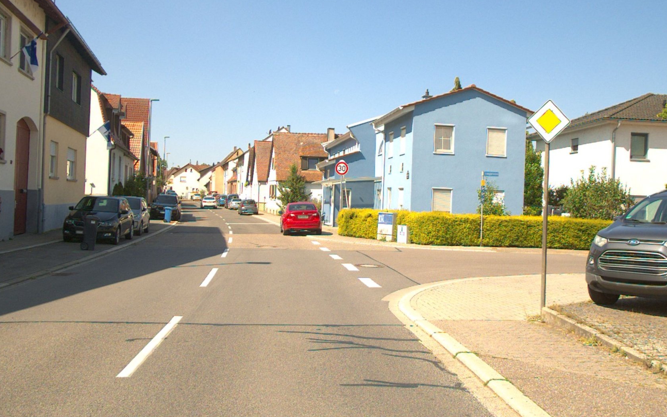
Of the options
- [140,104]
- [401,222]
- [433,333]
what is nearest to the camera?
[433,333]

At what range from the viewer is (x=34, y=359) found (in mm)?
6231

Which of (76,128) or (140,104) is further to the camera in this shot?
(140,104)

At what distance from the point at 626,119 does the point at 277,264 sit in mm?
21800

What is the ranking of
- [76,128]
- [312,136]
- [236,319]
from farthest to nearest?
[312,136] → [76,128] → [236,319]

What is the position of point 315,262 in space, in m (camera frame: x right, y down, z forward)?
(-0.48, 1.33, 16.77)

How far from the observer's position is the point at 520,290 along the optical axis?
39.4 feet

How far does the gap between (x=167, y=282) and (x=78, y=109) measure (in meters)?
19.5

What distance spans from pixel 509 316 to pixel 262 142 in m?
69.9

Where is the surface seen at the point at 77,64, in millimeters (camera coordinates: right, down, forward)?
(-11298, -6040, 28253)

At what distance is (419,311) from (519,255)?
13.1 m

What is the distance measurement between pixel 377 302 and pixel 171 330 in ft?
11.9

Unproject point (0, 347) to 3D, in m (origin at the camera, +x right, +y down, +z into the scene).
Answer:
(-3.45, 1.38, 6.69)

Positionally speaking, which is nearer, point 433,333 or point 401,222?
point 433,333

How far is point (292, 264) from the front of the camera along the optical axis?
52.3 feet

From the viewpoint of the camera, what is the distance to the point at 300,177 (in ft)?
198

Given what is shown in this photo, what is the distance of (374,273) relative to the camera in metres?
14.7

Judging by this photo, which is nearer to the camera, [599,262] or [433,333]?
[433,333]

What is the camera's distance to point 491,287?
12392mm

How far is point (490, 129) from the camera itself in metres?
29.7

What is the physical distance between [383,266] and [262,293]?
19.1 ft

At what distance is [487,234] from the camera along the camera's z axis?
79.8ft

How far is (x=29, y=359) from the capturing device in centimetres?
621
